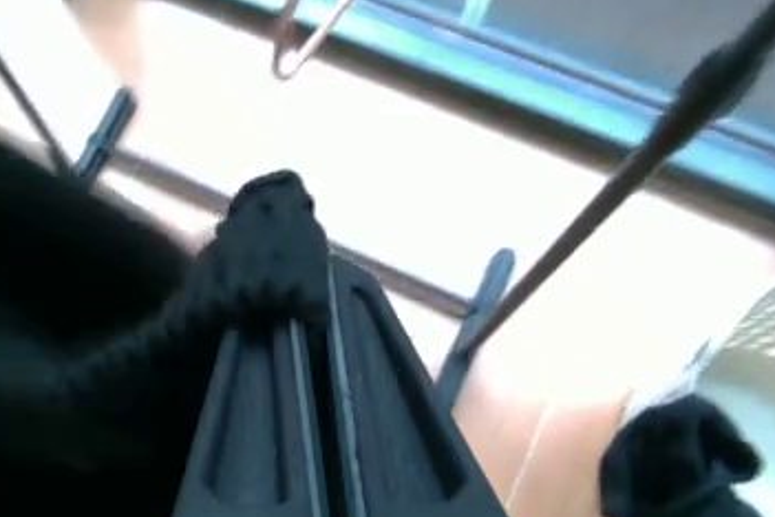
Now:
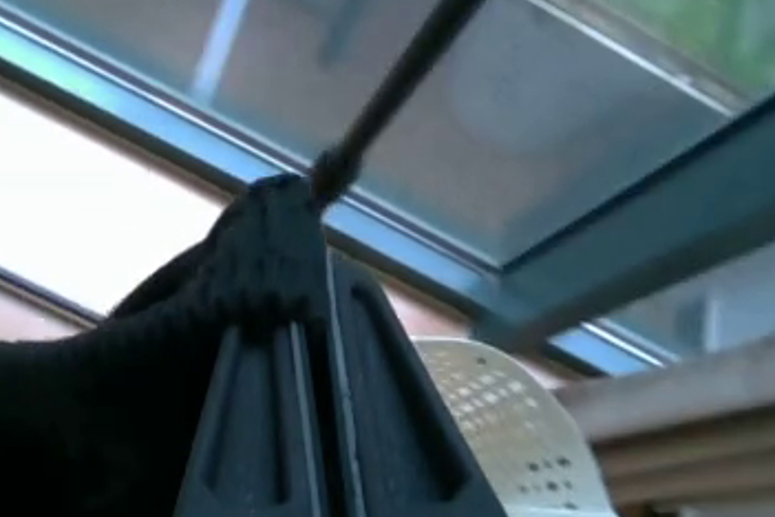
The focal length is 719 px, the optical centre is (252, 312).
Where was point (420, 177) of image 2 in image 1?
out of view
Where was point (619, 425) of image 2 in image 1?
out of view
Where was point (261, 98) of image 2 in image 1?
[565, 13]
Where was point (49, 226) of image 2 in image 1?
[337, 176]
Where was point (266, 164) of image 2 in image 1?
[569, 89]
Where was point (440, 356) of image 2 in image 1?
out of view
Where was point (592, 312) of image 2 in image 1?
out of view
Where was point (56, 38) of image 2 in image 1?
out of view
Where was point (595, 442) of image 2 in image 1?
out of view
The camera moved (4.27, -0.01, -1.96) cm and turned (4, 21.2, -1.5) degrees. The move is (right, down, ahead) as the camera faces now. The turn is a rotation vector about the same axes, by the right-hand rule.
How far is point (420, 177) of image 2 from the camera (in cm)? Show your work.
Same point in image 1: out of view, so can't triangulate
Depth ≈ 129.2 cm
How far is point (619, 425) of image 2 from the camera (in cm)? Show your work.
Same point in image 1: out of view, so can't triangulate
Depth ≈ 114.3 cm
